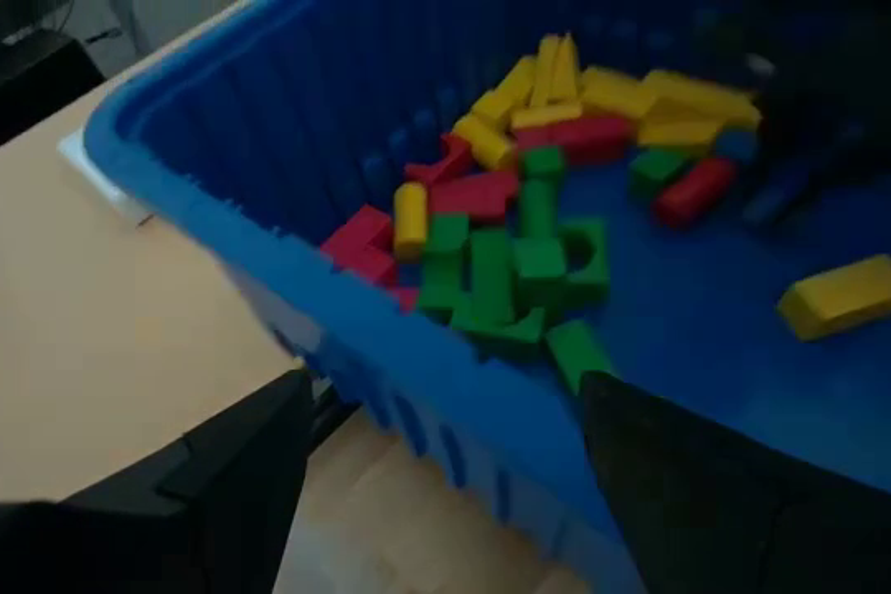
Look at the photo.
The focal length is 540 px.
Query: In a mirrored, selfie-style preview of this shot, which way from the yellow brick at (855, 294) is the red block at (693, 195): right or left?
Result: right
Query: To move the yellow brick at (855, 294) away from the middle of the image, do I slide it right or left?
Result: right
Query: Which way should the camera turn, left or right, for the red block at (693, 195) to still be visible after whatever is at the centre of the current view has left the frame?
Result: right
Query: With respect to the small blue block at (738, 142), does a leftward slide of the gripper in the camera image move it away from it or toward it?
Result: away from it
